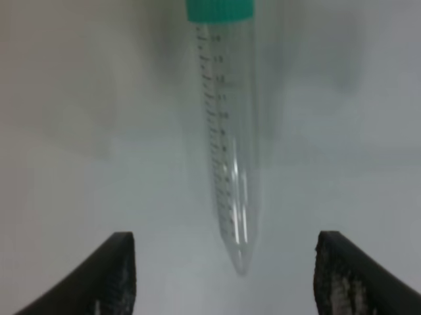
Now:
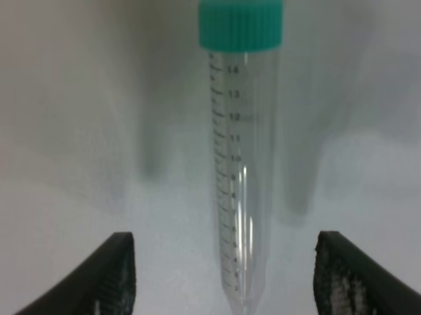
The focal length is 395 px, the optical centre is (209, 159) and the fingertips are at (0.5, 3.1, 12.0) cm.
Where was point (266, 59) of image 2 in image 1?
[242, 27]
